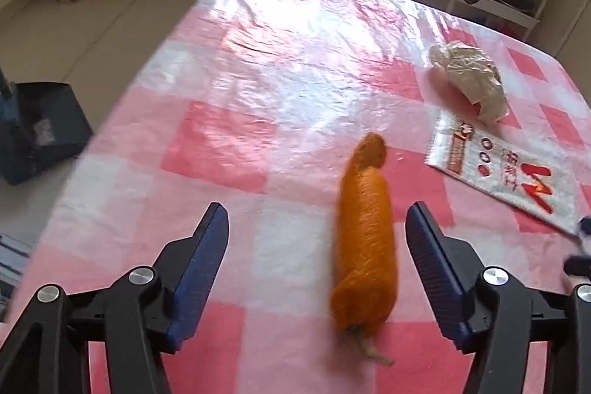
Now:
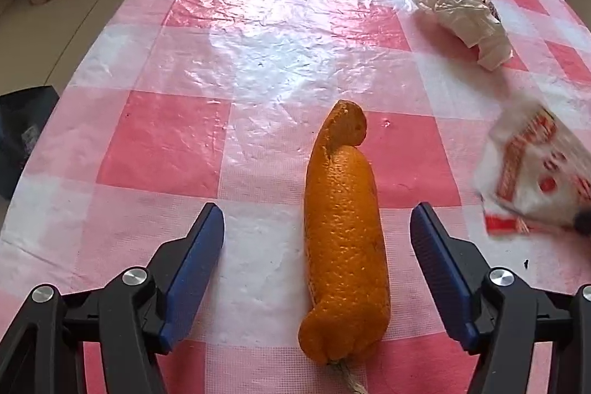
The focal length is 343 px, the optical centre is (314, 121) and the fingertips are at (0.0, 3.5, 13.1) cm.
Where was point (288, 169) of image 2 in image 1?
[321, 181]
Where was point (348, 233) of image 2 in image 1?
[372, 226]
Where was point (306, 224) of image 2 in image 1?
[337, 221]
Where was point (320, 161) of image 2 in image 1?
[353, 174]
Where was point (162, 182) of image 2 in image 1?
[218, 176]
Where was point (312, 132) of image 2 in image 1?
[341, 156]
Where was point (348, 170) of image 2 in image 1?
[374, 182]
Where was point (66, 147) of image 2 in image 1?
[130, 135]
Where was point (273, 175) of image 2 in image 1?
[309, 184]
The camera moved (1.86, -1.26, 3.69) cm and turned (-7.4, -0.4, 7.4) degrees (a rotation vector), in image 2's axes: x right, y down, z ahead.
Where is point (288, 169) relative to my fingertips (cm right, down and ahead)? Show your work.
Same point in image 1: (321, 181)
Lens distortion: small
With the camera's turn undone = (321, 181) rotated by (7.4, 0.4, -7.4) degrees = (328, 135)
Parallax in x = 328 − 288 = 40 px
Pixels from centre = 328 − 314 = 14 px
Depth = (focal length × move right − pixels from centre × move ahead) / parallax = (343 × 1.86 − 14 × 3.69) / 40 = (637.98 − 51.66) / 40 = 586.32 / 40 = 14.7 cm
Right of the camera = (x − centre x) × depth / focal length = (288 − 314) × 14.7 / 343 = -1.1 cm
Down from the camera = (y − centre y) × depth / focal length = (169 − 121) × 14.7 / 343 = 2.1 cm
From the fingertips = (right, down, depth) − fingertips = (-1.1, 2.1, 14.7) − (0.0, 3.5, 13.1) = (-1.1, -1.4, 1.6) cm
Between the fingers? no
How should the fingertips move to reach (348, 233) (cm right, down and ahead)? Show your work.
Same point in image 1: (372, 226)
Lens distortion: small
With the camera's turn undone = (372, 226) rotated by (7.4, 0.4, -7.4) degrees = (383, 171)
Parallax in y = 171 − 233 = -62 px
Pixels from centre = 171 − 121 = 50 px
Depth = (focal length × move down − pixels from centre × move ahead) / parallax = (343 × (-1.26) − 50 × 3.69) / (-62) = (-432.18 − 184.5) / (-62) = -616.68 / (-62) = 9.9 cm
Right of the camera ≈ 1.0 cm
Down from the camera ≈ 3.4 cm
From the fingertips = (right, down, depth) − fingertips = (1.0, 3.4, 9.9) − (0.0, 3.5, 13.1) = (1.0, -0.1, -3.2) cm
Between the fingers? maybe
